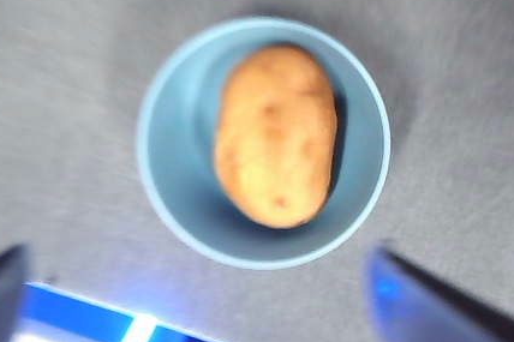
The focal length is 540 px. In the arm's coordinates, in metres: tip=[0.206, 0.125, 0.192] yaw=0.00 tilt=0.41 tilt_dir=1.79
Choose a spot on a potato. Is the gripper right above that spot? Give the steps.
Potato: at (275, 133)
Spot straight below the gripper: (229, 208)
Gap right in the image ≈ 0.023 m
Gap up in the image ≈ 0.038 m
Image right, in the arm's axes = (cos(yaw), sin(yaw)) = (cos(0.00), sin(0.00)) = (1.000, 0.000)
Image up, in the arm's axes = (-sin(yaw), cos(yaw)) = (0.000, 1.000)
Move = gap right × image right + gap up × image up = 0.023 × (1.000, 0.000) + 0.038 × (0.000, 1.000) = (0.023, 0.038) m
New position = tip + move = (0.206, 0.125) + (0.023, 0.038) = (0.229, 0.163) m
Length of the move = √(0.023² + 0.038²) = 0.044 m
Lined up (within 0.02 m)? 0.044 ≥ 0.02, so no
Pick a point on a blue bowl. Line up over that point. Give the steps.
Blue bowl: at (179, 109)
Spot straight below the gripper: (229, 208)
Gap right in the image ≈ -0.026 m
Gap up in the image ≈ 0.053 m
Image right, in the arm's axes = (cos(yaw), sin(yaw)) = (cos(0.00), sin(0.00)) = (1.000, 0.000)
Image up, in the arm's axes = (-sin(yaw), cos(yaw)) = (0.000, 1.000)
Move = gap right × image right + gap up × image up = -0.026 × (1.000, 0.000) + 0.053 × (0.000, 1.000) = (-0.026, 0.053) m
New position = tip + move = (0.206, 0.125) + (-0.026, 0.053) = (0.180, 0.178) m
Length of the move = √((-0.026)² + 0.053²) = 0.059 m
Already lined up (within 0.02 m)? 0.059 ≥ 0.02, so no
